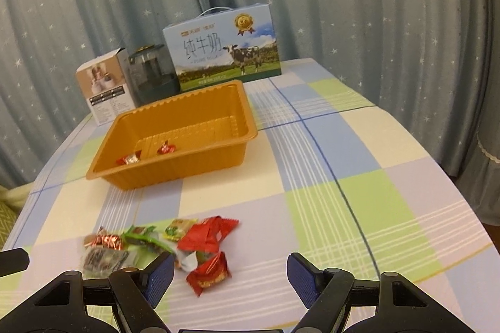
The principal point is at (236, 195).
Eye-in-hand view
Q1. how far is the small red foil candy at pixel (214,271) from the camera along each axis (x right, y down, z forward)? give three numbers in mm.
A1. [-17, 76, 253]

